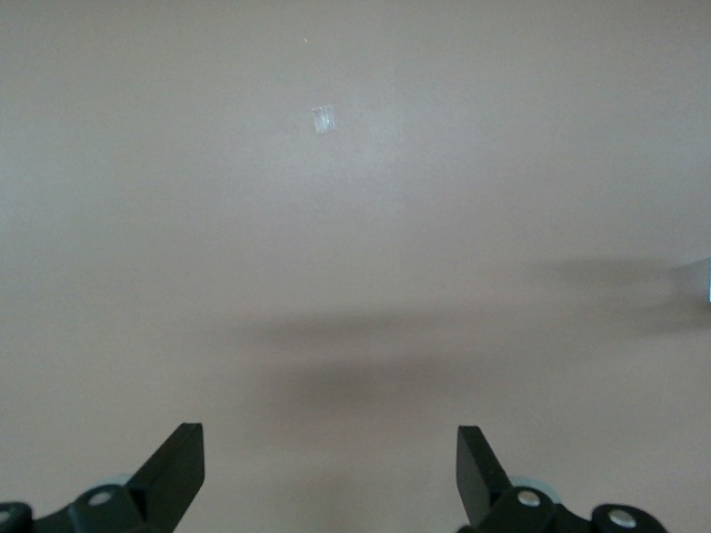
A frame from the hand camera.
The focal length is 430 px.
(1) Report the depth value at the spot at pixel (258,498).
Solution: Approximately 0.603 meters.
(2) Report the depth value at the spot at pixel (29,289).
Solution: Approximately 0.561 meters.
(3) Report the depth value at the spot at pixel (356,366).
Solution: Approximately 0.572 meters.
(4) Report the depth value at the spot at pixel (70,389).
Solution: Approximately 0.581 meters.
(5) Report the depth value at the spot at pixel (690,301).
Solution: Approximately 0.554 meters.
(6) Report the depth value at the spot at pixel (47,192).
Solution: Approximately 0.541 meters.
